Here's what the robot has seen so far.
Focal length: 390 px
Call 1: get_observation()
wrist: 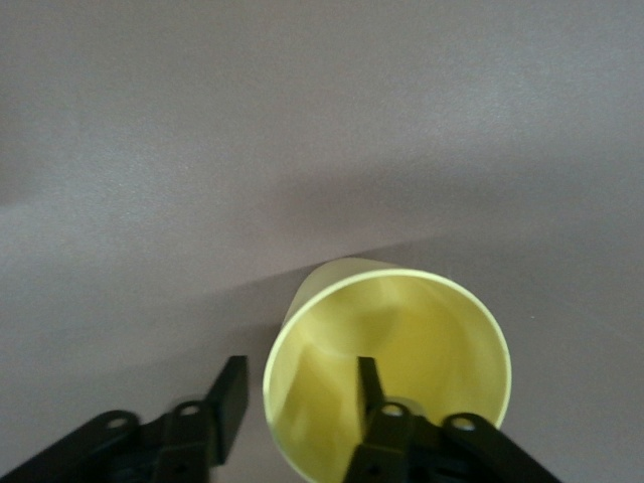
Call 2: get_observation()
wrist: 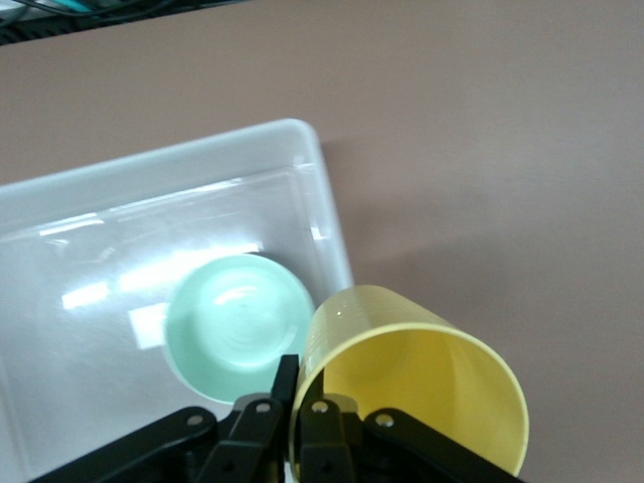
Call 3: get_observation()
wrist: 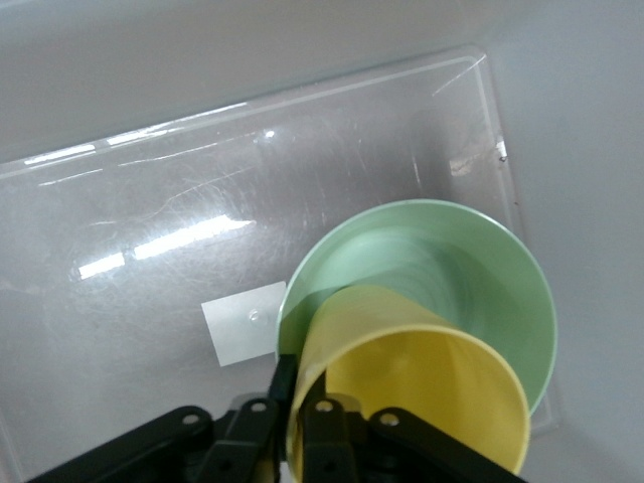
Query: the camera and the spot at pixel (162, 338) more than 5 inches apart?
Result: yep
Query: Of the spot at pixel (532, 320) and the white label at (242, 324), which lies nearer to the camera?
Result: the spot at pixel (532, 320)
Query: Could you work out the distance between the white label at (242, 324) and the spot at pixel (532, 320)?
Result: roughly 5.5 inches
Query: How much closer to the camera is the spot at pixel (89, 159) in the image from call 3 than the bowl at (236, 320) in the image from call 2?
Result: 6.3 inches
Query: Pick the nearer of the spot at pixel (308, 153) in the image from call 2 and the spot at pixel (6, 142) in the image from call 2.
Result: the spot at pixel (308, 153) in the image from call 2
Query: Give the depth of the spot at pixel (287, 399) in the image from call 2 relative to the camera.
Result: roughly 5.0 inches
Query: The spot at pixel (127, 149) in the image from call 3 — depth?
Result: roughly 7.6 inches
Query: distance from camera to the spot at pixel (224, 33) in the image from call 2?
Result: roughly 13.9 inches
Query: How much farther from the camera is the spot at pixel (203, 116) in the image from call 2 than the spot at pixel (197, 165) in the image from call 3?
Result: 6.1 inches
